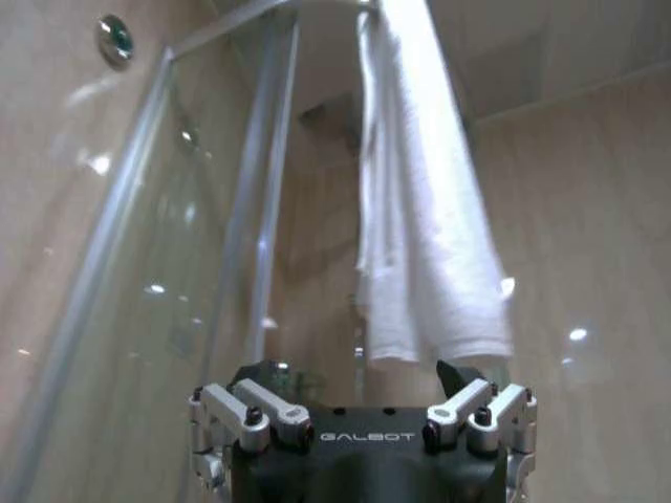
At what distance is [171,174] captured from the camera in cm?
91.4

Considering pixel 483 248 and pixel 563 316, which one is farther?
pixel 563 316

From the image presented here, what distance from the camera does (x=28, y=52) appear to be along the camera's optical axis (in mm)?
728

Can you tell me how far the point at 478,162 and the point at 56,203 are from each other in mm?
1419

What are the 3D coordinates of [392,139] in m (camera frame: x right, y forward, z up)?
(0.099, 0.624, 0.160)

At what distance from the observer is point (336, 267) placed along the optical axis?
59.49 inches

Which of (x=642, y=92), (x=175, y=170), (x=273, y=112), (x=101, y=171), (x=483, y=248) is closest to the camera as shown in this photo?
(x=483, y=248)

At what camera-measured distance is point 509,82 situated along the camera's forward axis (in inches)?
54.66

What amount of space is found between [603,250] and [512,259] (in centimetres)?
28.1

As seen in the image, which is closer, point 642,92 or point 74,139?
point 74,139

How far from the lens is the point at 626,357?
1024mm

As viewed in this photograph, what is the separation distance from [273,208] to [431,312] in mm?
302

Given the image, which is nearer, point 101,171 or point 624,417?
point 101,171

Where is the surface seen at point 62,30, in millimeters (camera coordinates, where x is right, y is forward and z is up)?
(-643, 795, 395)

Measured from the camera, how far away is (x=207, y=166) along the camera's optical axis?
1024 millimetres

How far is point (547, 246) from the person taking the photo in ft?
4.022

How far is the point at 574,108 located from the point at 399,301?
134.6 cm

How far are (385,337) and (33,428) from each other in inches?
24.98

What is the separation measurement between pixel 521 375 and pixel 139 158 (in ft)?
4.107

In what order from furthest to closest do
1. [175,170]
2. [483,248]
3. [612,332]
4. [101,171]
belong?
[612,332]
[175,170]
[101,171]
[483,248]

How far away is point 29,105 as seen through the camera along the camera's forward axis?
2.324 ft

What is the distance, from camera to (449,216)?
1.607ft

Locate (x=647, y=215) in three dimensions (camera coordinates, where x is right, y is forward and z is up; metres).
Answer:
(1.045, 1.148, 0.105)
